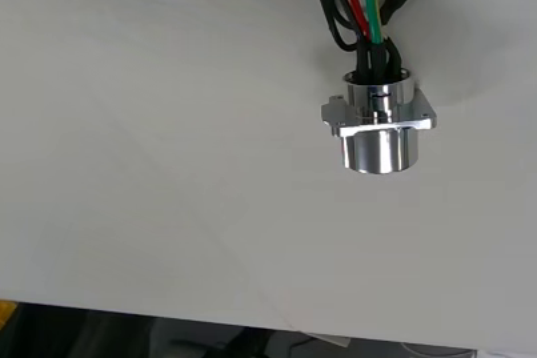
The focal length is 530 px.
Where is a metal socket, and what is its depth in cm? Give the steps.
Position in the image: (379, 129)
Endpoints: (339, 139), (425, 98)
Apparent size = √((425 − 339)² + (139 − 98)²) = 95 px
True size ≈ 3.0 cm
Depth = focal length × true size ÷ apparent size = 530 × 3.0 ÷ 95 = 16.7 cm
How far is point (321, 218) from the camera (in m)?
0.243
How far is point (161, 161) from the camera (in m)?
0.246
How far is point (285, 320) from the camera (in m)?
0.330
